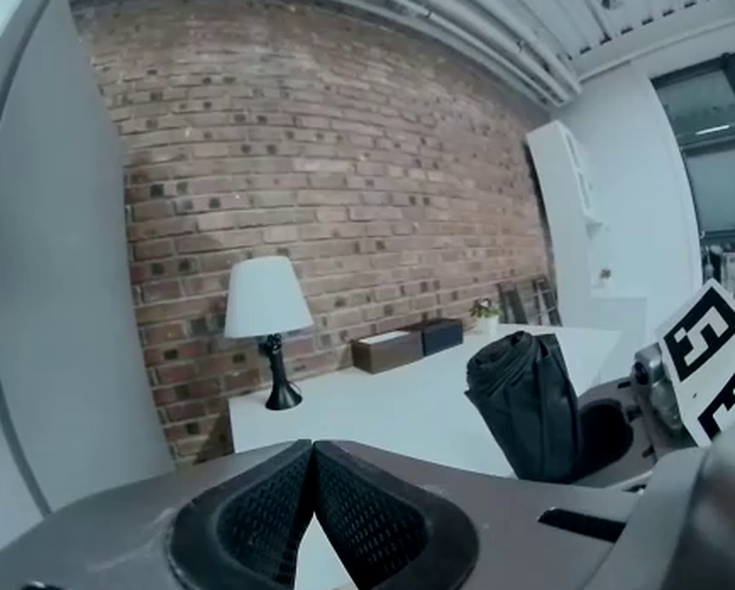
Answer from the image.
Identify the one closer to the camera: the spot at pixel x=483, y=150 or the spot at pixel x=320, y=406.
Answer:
spot at pixel x=320, y=406
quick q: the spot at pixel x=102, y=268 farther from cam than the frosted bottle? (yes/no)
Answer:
Not in this picture.
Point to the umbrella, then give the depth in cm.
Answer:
x=529, y=400, 15.1 centimetres
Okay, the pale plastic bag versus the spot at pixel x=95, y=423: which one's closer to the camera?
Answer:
Pale plastic bag not visible.
